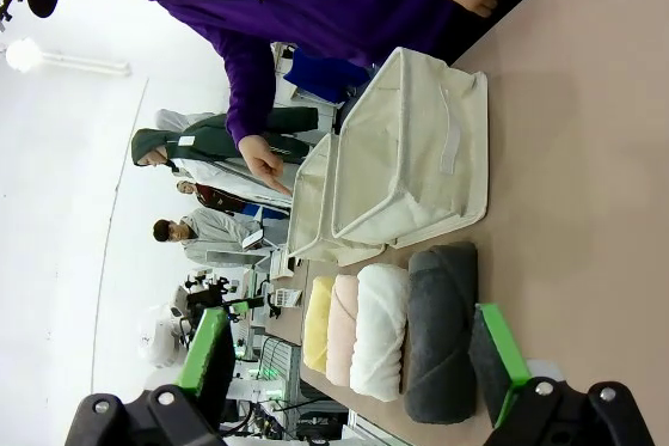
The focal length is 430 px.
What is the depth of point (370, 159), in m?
0.79
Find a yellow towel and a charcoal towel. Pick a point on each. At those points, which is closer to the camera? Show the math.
Yellow towel: at (315, 321), depth: about 94.9 cm
Charcoal towel: at (440, 397), depth: about 45.1 cm
Compare the depths: 45.1 < 94.9
Closer to the camera: charcoal towel
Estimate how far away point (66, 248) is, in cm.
466.7
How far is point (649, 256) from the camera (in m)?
0.30
